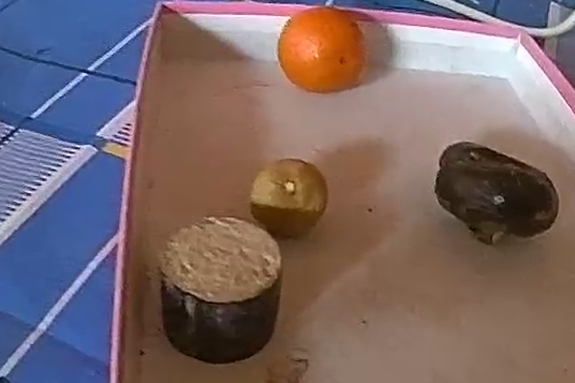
Input: Is the dark fruit at x=495, y=191 narrow enough for a parallel gripper with a 9 cm stroke? (yes/no)
Output: yes
Input: Would a person carrying the small brown fruit at x=288, y=196 over to the pink-rimmed tray at x=565, y=338 have to move it toward the right or the left side of the photo?
Output: right
Input: If the robot picked up the small brown fruit at x=288, y=196, which horizontal direction would it need to carry it to reach the dark fruit at x=495, y=191?
Output: right
Input: When the small brown fruit at x=288, y=196 is moved to the pink-rimmed tray at x=565, y=338, is the motion up or down in the image?
Output: down
Input: Is the small brown fruit at x=288, y=196 too wide to fit between gripper fingers that open to 1 cm? (yes/no)
Output: yes
Input: On screen, must the dark fruit at x=495, y=191 move down or up to reach the pink-rimmed tray at x=565, y=338?
Output: down
